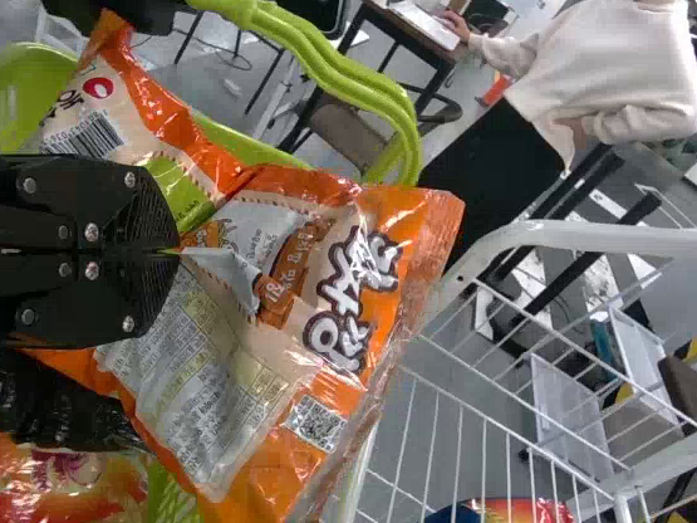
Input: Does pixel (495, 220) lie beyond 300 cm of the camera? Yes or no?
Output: No
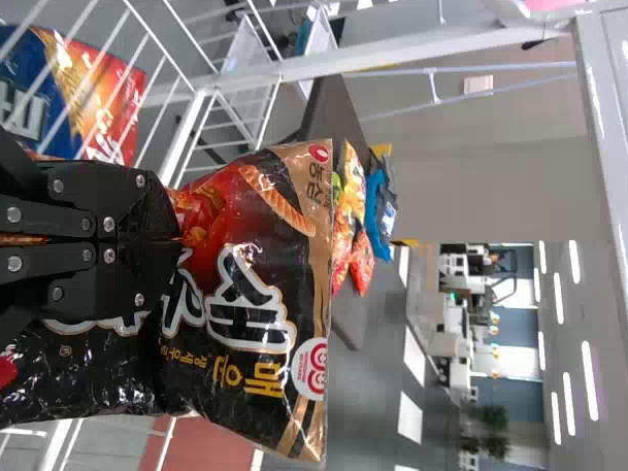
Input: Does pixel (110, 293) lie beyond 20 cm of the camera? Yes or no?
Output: No
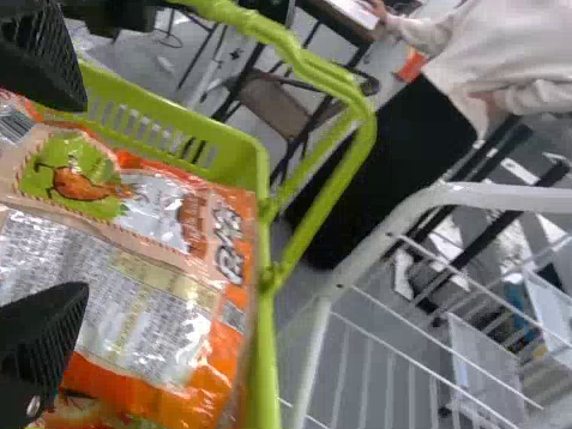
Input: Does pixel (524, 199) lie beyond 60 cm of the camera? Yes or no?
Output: No
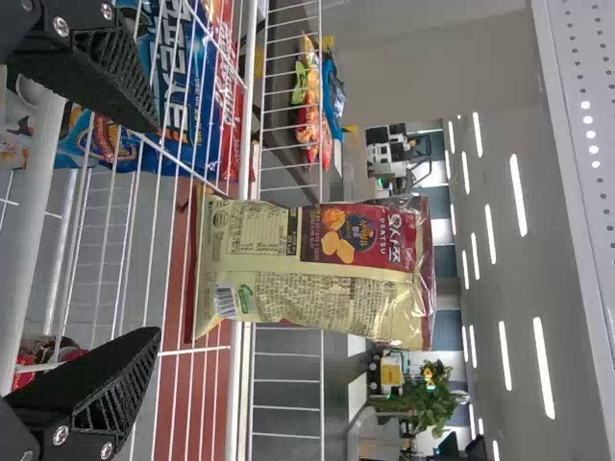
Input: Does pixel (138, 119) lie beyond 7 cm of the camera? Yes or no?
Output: Yes
